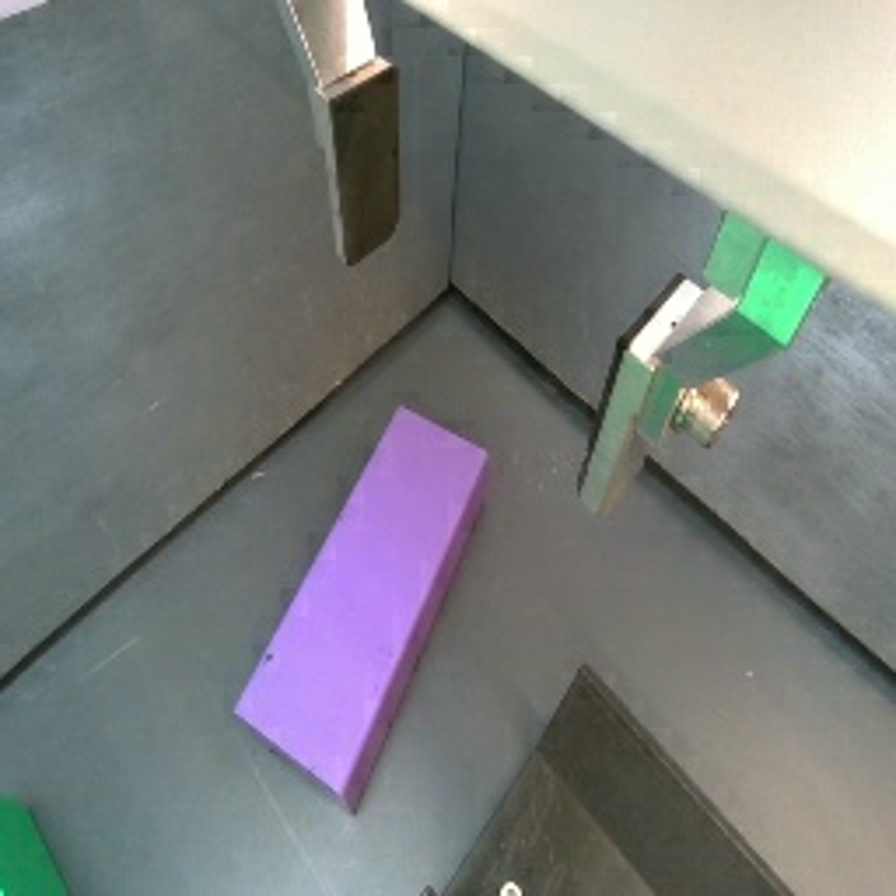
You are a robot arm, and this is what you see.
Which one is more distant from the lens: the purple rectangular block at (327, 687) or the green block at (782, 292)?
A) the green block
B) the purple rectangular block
B)
